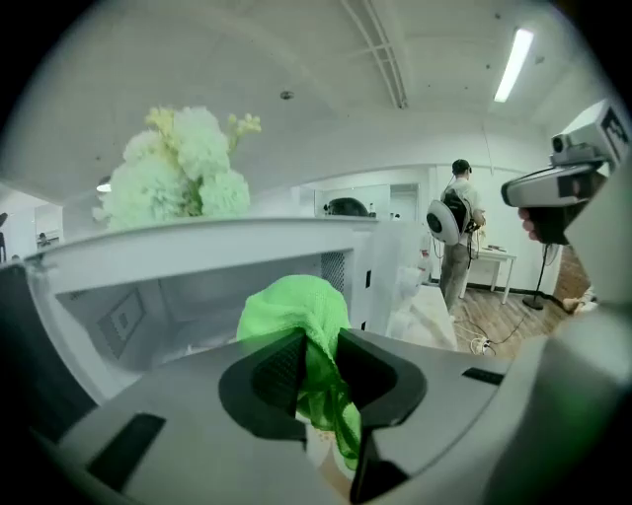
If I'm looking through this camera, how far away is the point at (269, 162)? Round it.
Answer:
4.0 metres.
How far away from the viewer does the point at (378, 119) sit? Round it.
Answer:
2.3 metres.
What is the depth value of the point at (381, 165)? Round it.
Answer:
2.5 metres.
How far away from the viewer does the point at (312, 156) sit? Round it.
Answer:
3.3 metres.
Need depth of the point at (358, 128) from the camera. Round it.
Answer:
2.5 metres.
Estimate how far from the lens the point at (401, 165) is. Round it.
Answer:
2.3 metres.
